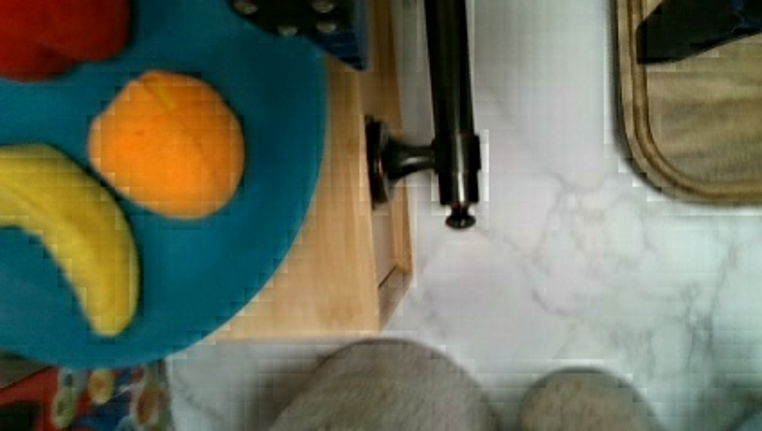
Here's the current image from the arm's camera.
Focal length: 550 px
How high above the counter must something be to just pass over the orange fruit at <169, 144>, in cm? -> 18.9 centimetres
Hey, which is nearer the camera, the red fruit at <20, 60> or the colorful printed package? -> The red fruit
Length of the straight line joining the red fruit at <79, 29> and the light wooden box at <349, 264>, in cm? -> 14.8 centimetres
